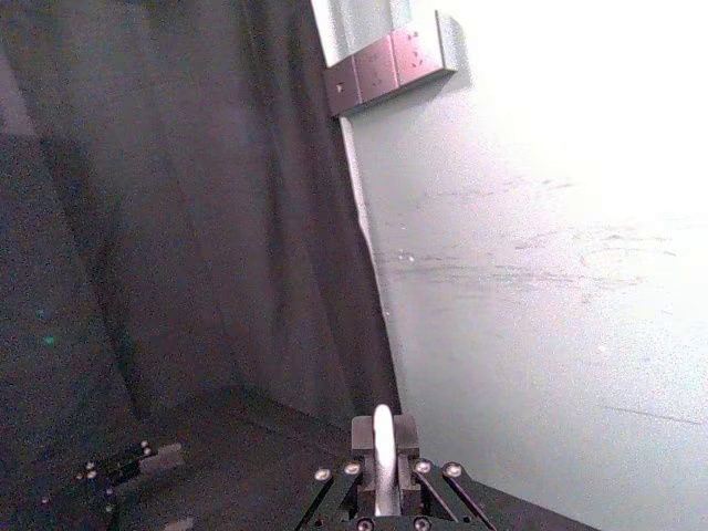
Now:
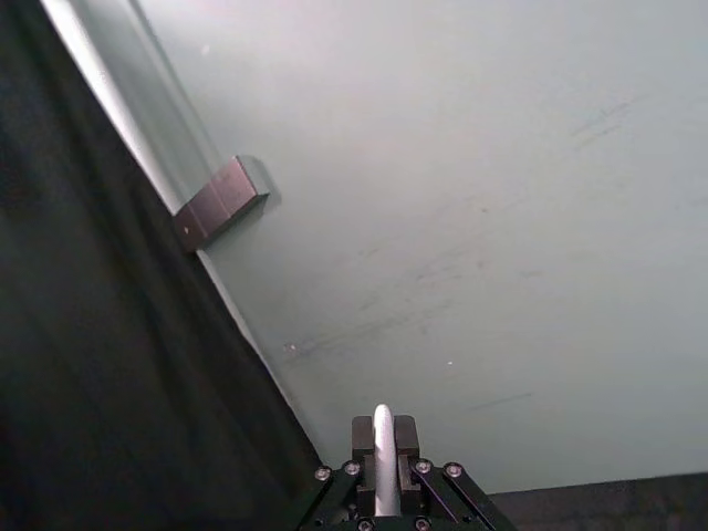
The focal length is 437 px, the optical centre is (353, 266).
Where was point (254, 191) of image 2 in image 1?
[442, 63]
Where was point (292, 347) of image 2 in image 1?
[410, 259]
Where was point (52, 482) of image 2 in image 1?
[145, 306]
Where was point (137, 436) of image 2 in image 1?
[229, 291]
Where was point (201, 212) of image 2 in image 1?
[364, 72]
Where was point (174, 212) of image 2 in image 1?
[330, 64]
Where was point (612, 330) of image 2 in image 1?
out of view
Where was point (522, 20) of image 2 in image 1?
out of view
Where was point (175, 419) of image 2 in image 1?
[268, 288]
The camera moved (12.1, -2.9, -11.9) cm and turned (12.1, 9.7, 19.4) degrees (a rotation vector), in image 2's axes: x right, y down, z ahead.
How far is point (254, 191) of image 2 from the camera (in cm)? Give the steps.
Match in image 1: (442, 63)
Lens distortion: small
Corrected for the turn = (442, 63) rotated by (-12.1, -9.7, -19.4) degrees = (313, 162)
Shift in x = 313 - 254 = 59 px
Pixels from centre = 313 - 353 = -40 px
Depth = (focal length * move right - pixels from centre * move ahead) / shift = (437 * 12.1 - (-40) * (-11.9)) / 59 = (5287.7 - 476) / 59 = 4811.7 / 59 = 81.6 cm
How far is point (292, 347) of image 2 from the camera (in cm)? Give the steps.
Match in image 1: (410, 259)
Lens distortion: small
Corrected for the turn = (410, 259) rotated by (-12.1, -9.7, -19.4) degrees = (347, 344)
Shift in x = 347 - 292 = 55 px
Pixels from centre = 347 - 353 = -6 px
Depth = (focal length * move right - pixels from centre * move ahead) / shift = (437 * 12.1 - (-6) * (-11.9)) / 55 = (5287.7 - 71.4) / 55 = 5216.3 / 55 = 94.8 cm
